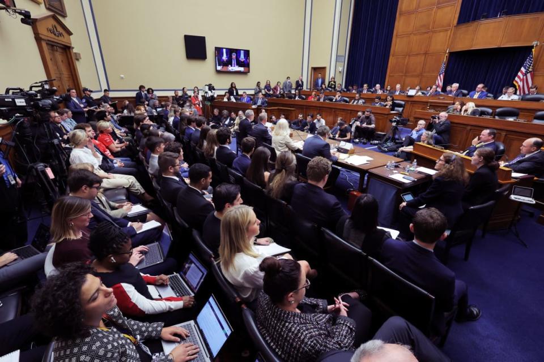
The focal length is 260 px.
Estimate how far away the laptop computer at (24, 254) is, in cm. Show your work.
Edges: (13, 260), (41, 252)
True size ≈ 22.9 cm
Size in pixels = √((41 - 13)² + (260 - 252)²) = 29 px
Distance from the camera = focal length · true size / size in pixels = 260 · 22.9 / 29 = 205.3 cm
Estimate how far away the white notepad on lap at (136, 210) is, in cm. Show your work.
Edges: (126, 215), (147, 208)
True size ≈ 23.5 cm
Size in pixels = √((147 - 126)² + (215 - 208)²) = 22 px
Distance from the camera = focal length · true size / size in pixels = 260 · 23.5 / 22 = 277.7 cm
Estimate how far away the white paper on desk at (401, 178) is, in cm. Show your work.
Edges: (390, 175), (411, 181)
True size ≈ 28.4 cm
Size in pixels = √((411 - 390)² + (181 - 175)²) = 22 px
Distance from the camera = focal length · true size / size in pixels = 260 · 28.4 / 22 = 335.6 cm
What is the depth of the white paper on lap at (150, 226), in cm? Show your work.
Edges: (136, 231), (161, 223)
True size ≈ 23.8 cm
Size in pixels = √((161 - 136)² + (231 - 223)²) = 26 px
Distance from the camera = focal length · true size / size in pixels = 260 · 23.8 / 26 = 238.0 cm
